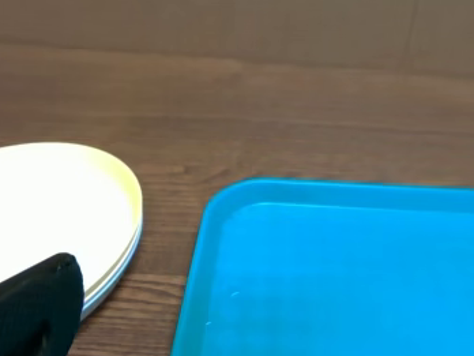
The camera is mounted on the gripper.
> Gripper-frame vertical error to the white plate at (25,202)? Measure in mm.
The up/down move of the end effector in its own frame that lines it up with the white plate at (25,202) is 129 millimeters down.
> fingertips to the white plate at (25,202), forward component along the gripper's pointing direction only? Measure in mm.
Along where the gripper points, the separation between its tips and the white plate is 200 millimeters.
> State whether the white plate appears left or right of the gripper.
With the gripper as reference, the white plate sits to the left.
